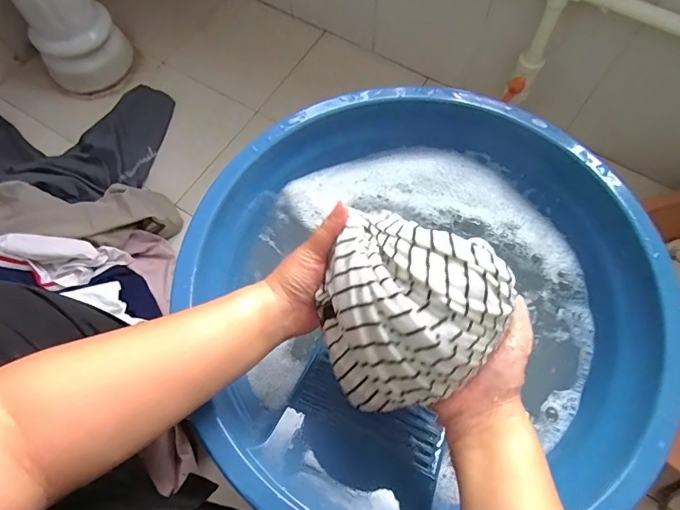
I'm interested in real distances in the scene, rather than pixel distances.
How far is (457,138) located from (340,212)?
0.880 feet

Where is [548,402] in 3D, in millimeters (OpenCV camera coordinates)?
(222, 157, 461)

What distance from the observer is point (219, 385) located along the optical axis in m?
0.345

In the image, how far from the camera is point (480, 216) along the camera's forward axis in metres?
0.540

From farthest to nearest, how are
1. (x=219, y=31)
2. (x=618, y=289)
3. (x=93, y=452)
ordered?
1. (x=219, y=31)
2. (x=618, y=289)
3. (x=93, y=452)

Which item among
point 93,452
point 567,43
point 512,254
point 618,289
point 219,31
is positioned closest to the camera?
point 93,452

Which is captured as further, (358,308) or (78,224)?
(78,224)

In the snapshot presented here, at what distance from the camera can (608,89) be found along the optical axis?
0.853m

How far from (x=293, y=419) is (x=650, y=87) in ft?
2.890

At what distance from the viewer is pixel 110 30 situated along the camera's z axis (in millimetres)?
999

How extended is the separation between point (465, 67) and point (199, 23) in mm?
754

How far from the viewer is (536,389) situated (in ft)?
1.536

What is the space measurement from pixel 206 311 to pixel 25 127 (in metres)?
1.072

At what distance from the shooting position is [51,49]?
3.276ft

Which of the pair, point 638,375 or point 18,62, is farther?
point 18,62

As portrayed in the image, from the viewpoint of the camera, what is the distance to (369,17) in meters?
1.047

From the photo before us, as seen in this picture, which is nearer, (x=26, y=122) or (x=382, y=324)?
(x=382, y=324)

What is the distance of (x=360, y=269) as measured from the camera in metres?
0.317

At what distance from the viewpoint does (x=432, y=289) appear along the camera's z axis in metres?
0.290

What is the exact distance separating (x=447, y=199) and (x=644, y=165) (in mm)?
632

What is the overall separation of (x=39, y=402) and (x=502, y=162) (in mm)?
519

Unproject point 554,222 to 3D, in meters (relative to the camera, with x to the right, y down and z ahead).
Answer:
(0.262, -0.040, 0.531)

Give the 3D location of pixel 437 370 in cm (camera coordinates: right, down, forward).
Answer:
(6.6, 7.9, 29.7)
